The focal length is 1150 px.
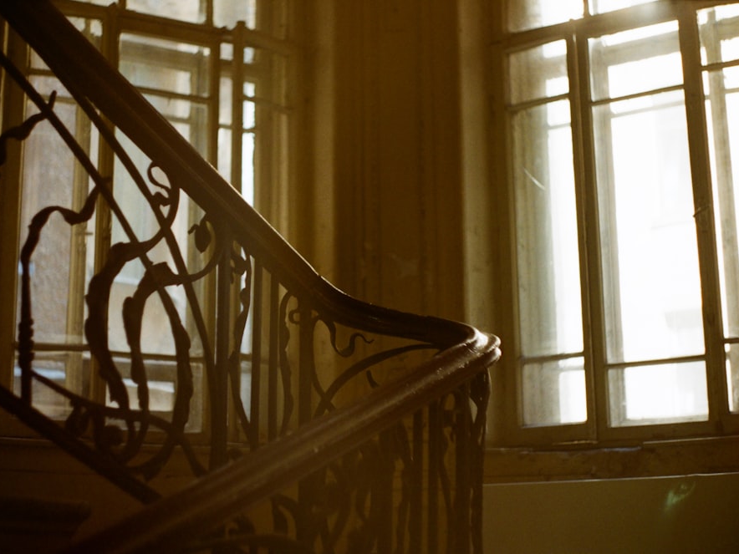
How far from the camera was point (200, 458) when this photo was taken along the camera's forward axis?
4.00 metres

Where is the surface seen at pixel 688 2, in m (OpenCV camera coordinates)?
(1.19, -1.03, 4.30)

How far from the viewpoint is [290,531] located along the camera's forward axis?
3.89 meters

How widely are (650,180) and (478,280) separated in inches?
29.0

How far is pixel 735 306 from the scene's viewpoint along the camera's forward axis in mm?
3999

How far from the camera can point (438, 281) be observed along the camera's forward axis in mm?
4313

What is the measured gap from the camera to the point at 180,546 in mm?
1543

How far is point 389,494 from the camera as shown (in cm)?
221

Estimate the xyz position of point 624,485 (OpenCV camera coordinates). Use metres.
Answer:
(0.80, 0.66, 3.62)

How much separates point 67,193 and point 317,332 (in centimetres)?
107

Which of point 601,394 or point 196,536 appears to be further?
point 601,394

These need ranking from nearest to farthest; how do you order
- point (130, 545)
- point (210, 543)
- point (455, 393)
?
point (130, 545)
point (210, 543)
point (455, 393)

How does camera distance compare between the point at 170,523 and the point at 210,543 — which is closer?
the point at 170,523

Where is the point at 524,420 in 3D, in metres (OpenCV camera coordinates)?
(0.58, 0.54, 4.28)

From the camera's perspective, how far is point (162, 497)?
62.6 inches

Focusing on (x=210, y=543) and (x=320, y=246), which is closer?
(x=210, y=543)

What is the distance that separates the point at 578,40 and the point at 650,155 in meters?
0.56

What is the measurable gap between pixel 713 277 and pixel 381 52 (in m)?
1.56

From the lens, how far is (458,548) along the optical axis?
8.14 feet

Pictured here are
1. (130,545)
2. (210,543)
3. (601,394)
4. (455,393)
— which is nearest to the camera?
(130,545)

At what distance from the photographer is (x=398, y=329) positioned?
264 cm

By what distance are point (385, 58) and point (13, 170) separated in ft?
4.92

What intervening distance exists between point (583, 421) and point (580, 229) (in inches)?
28.4
